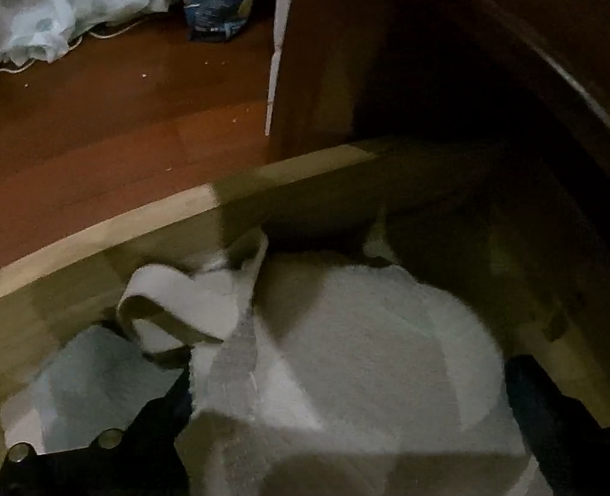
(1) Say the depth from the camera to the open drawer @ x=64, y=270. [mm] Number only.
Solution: 90
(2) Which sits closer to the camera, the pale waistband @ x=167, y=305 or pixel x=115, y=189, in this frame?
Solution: pale waistband @ x=167, y=305
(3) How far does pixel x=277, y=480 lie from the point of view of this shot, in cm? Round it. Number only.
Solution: 7
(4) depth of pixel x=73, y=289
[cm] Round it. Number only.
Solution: 10
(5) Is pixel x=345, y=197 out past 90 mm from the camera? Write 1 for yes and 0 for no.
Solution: 1
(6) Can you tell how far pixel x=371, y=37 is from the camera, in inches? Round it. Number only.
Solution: 3
